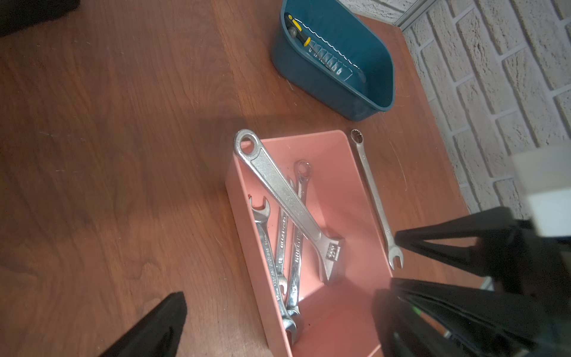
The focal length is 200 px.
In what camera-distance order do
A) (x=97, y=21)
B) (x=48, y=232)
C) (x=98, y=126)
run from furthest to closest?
(x=97, y=21), (x=98, y=126), (x=48, y=232)

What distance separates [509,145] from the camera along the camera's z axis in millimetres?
527

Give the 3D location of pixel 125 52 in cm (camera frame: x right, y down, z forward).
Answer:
(-19.3, -14.8, 24.6)

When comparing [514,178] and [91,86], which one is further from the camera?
[514,178]

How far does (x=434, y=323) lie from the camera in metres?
0.319

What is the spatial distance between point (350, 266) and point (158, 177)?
0.930ft

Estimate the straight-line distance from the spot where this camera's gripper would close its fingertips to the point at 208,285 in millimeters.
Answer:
171

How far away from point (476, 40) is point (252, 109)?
0.673 meters

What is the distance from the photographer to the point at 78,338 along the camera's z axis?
0.175m

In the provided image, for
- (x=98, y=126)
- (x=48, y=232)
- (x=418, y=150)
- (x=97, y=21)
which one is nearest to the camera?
(x=48, y=232)

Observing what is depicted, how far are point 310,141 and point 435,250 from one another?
163 millimetres

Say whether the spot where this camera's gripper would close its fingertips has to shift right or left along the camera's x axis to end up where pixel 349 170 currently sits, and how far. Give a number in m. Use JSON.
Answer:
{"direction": "right", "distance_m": 0.092}

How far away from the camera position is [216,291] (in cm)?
23.1

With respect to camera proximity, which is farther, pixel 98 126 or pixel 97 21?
pixel 97 21

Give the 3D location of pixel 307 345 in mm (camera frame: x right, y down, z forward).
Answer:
(30, 191, 247)

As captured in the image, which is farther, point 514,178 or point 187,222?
point 514,178

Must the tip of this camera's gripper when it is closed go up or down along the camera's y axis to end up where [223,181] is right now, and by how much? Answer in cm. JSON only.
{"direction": "up", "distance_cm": 4.9}

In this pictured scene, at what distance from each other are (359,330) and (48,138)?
38.8cm

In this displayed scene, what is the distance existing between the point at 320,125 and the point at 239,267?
26.4cm

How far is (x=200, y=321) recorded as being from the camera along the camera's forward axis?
218 millimetres

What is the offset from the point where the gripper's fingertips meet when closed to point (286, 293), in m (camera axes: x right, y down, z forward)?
(0.005, 0.091, 0.171)

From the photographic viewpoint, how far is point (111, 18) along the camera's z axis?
24.6 centimetres

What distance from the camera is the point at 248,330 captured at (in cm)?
23.7

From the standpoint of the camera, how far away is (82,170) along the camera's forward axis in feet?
0.662

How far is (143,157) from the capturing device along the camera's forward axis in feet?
0.752

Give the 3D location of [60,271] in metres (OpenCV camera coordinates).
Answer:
(-0.201, 0.077, 0.180)

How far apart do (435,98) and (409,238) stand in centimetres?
66.3
